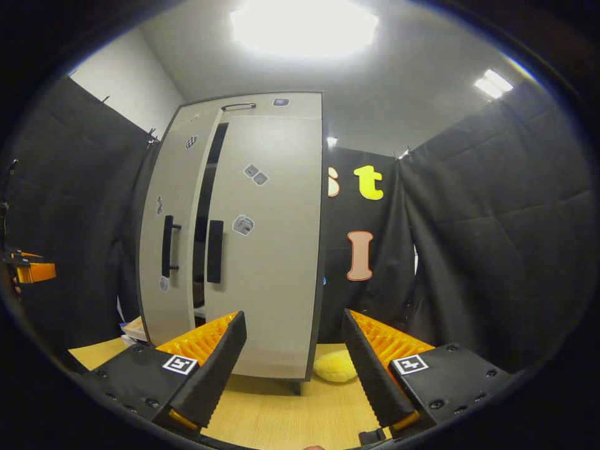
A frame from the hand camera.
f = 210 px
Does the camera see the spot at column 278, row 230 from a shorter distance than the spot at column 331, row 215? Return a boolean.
True
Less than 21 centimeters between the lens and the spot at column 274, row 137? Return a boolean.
False
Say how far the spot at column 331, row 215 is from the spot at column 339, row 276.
Approx. 38.7 centimeters.
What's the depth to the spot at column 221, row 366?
Approx. 7.6 centimeters.
